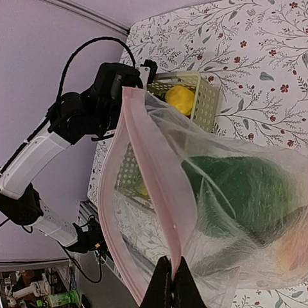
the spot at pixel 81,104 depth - 34.8 centimeters.
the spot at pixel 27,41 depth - 59.1 centimeters.
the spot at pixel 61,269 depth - 105.2 centimeters.
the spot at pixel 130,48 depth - 72.6 centimeters.
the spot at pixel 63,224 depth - 55.8 centimeters.
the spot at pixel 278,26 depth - 33.7 centimeters.
